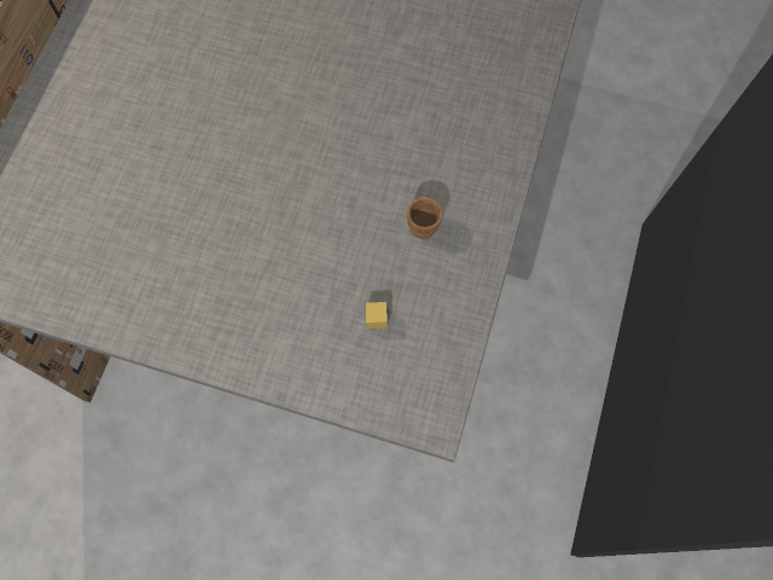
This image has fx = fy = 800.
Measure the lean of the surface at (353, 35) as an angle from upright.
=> 90°
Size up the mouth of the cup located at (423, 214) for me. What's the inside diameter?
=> 0.04 m
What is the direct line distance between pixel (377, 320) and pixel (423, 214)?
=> 0.19 m
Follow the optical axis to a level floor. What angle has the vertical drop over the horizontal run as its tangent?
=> 71°
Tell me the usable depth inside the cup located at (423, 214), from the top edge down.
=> 0.04 m
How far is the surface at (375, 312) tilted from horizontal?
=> 0°
